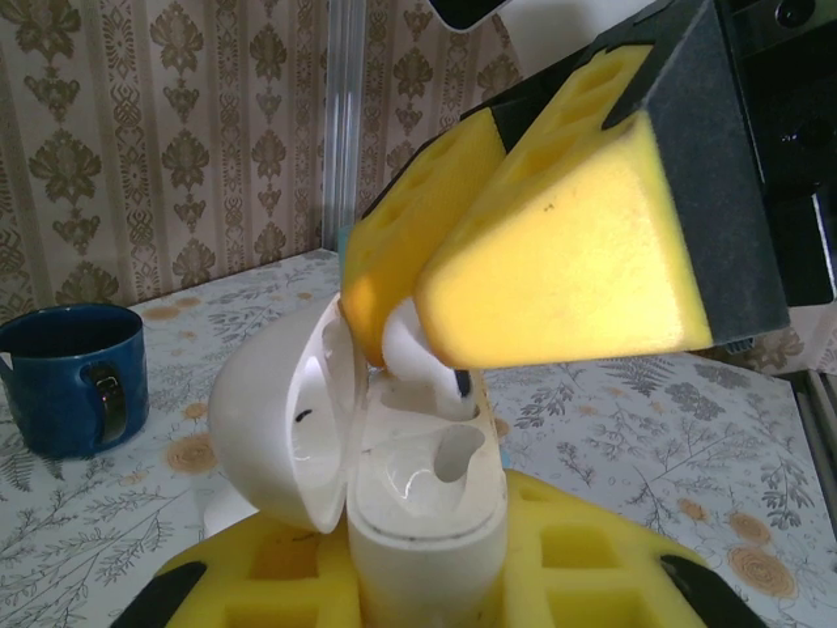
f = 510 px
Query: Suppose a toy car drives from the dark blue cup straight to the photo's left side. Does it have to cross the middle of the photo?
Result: no
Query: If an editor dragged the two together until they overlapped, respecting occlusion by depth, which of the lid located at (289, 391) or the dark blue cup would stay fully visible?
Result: the lid
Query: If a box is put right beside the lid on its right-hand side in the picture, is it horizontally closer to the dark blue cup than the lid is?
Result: no
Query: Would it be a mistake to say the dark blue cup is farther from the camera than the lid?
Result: no
